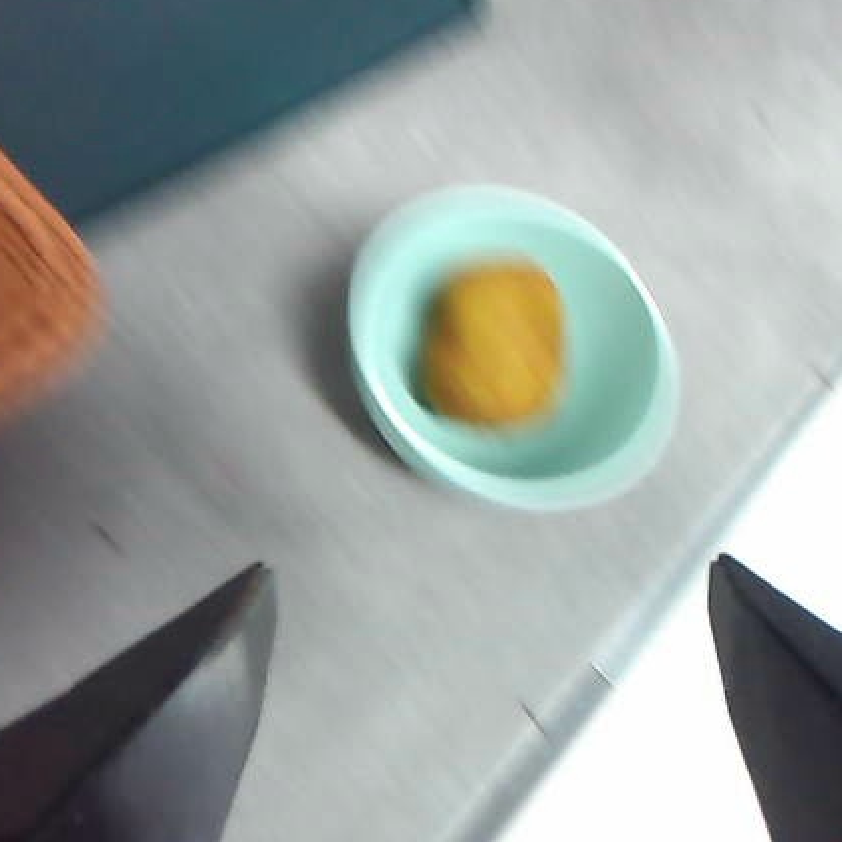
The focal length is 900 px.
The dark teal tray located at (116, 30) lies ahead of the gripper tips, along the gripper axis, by 291 millimeters.
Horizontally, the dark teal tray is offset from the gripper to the left.
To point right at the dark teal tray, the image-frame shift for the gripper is up.
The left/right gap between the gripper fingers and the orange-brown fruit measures 1 millimeter left.
